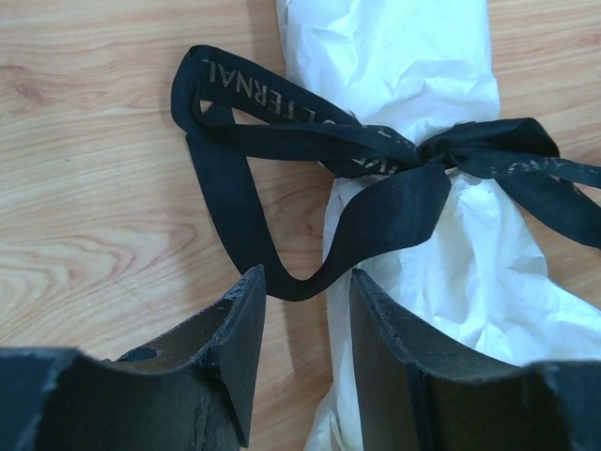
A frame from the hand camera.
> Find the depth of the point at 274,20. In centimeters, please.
Around 20 cm.
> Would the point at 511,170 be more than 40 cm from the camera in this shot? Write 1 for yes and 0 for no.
0
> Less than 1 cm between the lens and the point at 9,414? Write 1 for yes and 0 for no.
0
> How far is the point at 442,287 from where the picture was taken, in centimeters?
Around 17 cm.
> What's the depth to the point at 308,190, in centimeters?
Around 21 cm.
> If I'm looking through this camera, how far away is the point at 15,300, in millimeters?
Around 177 mm.
